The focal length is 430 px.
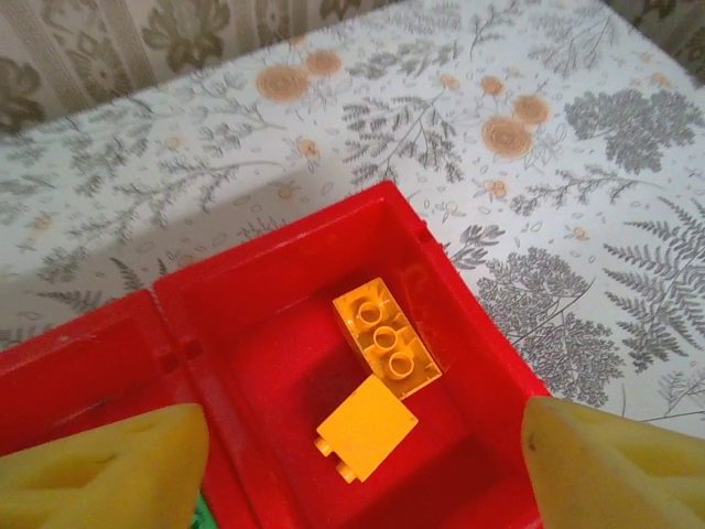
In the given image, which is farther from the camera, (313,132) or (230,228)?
(313,132)

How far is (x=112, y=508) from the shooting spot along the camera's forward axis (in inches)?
2.45

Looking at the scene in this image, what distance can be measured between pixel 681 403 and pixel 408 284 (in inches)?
7.52

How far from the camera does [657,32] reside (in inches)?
17.85

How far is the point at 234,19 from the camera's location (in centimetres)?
33.6

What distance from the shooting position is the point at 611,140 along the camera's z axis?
348 mm

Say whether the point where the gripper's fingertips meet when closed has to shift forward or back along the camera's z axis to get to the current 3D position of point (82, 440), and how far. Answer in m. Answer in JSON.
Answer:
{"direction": "back", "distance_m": 0.019}

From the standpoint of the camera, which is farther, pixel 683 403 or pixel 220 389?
pixel 683 403

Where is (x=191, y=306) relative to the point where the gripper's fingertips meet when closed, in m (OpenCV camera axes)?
(-0.072, -0.017, 0.088)

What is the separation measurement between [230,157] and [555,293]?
0.791ft

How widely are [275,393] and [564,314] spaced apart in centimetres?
18.8

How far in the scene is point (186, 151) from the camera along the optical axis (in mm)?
300

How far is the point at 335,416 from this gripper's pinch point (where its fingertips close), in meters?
0.12

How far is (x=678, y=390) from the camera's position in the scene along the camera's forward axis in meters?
0.26

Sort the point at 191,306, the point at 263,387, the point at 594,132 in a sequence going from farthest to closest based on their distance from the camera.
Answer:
the point at 594,132, the point at 263,387, the point at 191,306

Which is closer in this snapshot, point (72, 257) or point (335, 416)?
point (335, 416)

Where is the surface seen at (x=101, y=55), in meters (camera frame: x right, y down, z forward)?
(-0.180, -0.148, 0.300)

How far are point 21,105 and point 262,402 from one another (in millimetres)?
267

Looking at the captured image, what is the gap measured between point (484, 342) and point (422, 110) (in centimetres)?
22.1

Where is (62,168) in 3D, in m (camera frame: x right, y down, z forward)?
(-0.197, -0.065, 0.285)

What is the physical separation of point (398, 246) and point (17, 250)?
0.755 feet

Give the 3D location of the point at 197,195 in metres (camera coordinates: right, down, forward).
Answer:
(-0.106, -0.047, 0.286)

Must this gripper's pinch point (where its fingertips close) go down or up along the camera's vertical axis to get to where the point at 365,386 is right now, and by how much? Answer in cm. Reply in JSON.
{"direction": "down", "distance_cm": 2.5}

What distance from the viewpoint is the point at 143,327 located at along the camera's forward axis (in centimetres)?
16.8

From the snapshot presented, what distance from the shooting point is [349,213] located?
0.20 meters

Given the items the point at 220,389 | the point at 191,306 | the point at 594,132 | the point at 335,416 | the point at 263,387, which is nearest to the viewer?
the point at 220,389

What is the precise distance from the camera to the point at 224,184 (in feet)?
0.96
